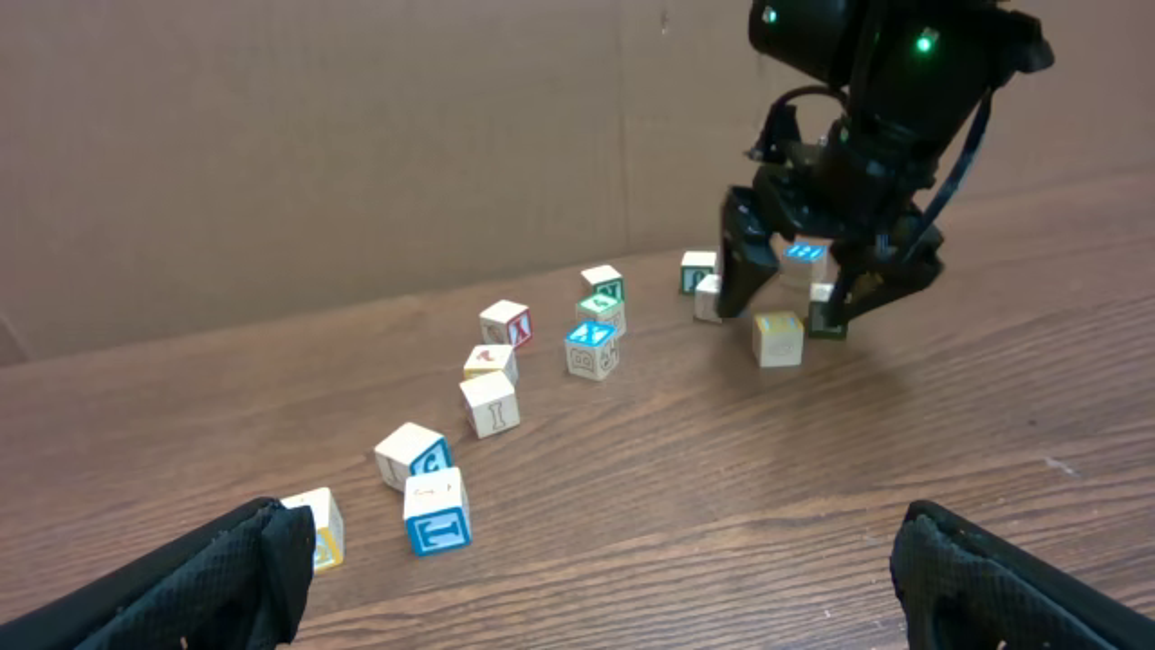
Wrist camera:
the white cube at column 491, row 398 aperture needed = 1.2 inches
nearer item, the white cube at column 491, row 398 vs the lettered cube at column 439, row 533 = the lettered cube
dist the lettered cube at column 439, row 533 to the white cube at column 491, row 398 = 4.0 inches
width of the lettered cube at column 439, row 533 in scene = 1.3 inches
